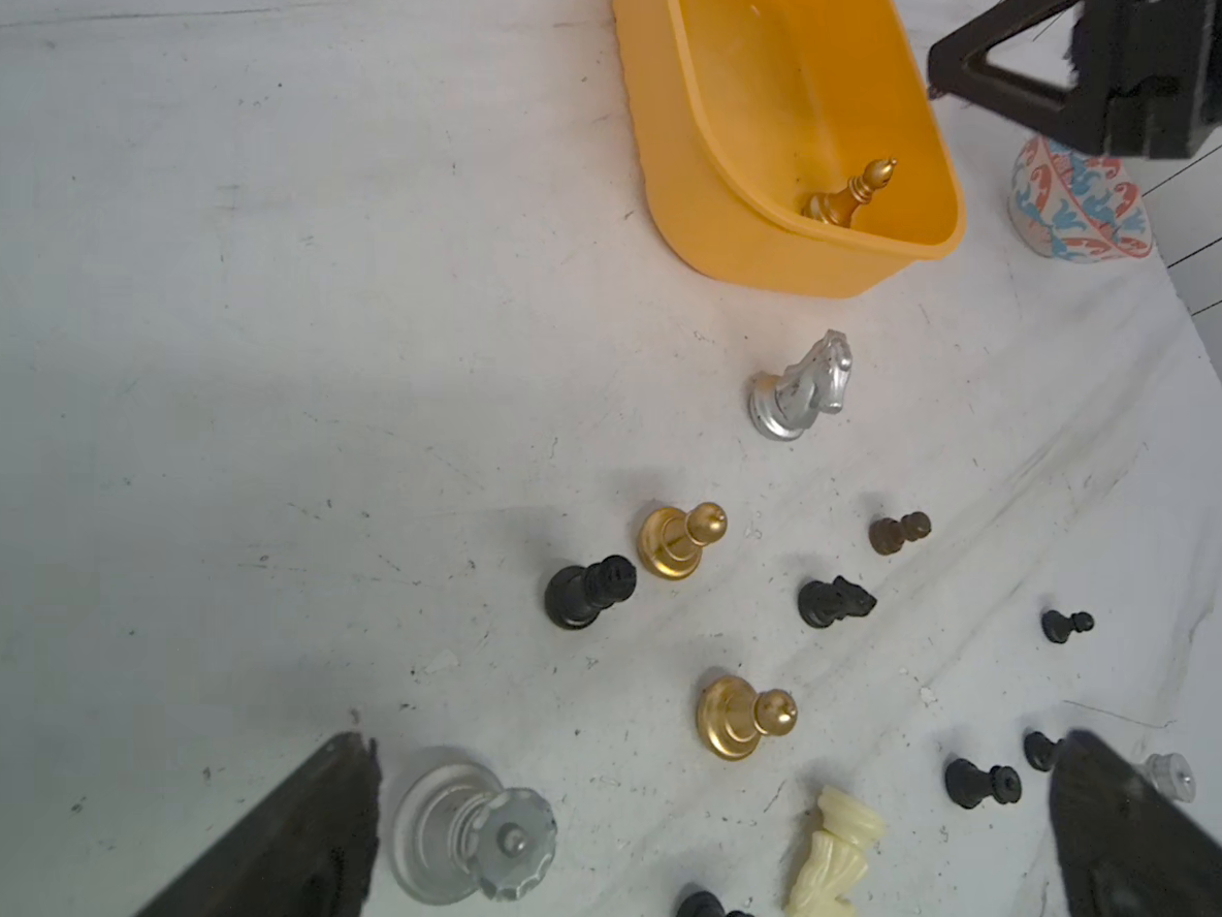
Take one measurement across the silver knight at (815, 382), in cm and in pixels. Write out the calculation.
Physical span ≈ 5.0 cm
Opposite edges: (752, 422), (852, 360)
Span in pixels = √((852 - 752)² + (422 - 360)²) = 118 px
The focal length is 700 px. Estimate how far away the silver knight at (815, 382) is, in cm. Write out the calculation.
Distance from the camera = focal length × physical span / span in pixels = 700 × 5.0 / 118 = 29.7 cm
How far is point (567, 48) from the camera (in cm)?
33.4
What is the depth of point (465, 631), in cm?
21.4
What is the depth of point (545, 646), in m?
0.225
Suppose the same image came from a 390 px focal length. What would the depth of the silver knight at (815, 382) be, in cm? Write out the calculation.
Distance from the camera = focal length × physical span / span in pixels = 390 × 5.0 / 118 = 16.5 cm
